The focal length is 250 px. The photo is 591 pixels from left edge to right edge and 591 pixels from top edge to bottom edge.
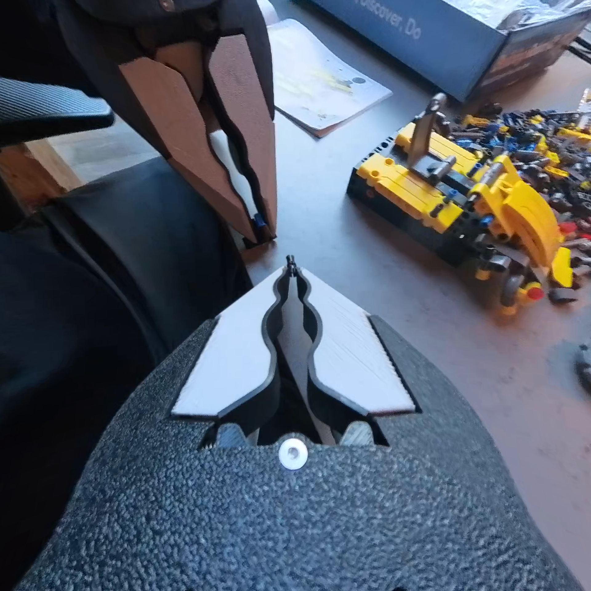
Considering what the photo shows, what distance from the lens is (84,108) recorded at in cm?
25.7

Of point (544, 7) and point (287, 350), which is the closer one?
point (287, 350)

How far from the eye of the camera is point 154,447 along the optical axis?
56 millimetres

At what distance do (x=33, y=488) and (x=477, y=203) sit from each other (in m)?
0.26

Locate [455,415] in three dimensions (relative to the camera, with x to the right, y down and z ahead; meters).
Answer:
(0.041, 0.031, 0.063)

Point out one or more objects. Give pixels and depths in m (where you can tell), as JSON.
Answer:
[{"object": "booklet", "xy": [323, 92], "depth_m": 0.264}, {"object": "thin black pin", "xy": [290, 263]}, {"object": "blue box", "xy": [432, 35], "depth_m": 0.257}]

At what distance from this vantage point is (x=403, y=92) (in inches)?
11.02

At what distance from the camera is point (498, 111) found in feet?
0.90

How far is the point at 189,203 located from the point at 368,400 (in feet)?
0.98

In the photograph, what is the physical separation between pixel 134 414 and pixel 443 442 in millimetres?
75

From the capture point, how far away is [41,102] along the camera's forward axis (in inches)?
9.57

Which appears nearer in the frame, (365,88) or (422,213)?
(422,213)

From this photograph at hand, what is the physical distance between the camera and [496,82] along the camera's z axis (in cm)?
27.1

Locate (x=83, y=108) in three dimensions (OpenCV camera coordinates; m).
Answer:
(-0.219, -0.193, 0.256)

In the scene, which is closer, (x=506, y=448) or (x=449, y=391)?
(x=449, y=391)

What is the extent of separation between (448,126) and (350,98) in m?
0.12

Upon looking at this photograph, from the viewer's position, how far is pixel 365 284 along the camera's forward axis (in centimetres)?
17.1

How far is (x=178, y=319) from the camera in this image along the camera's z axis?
23.6 cm
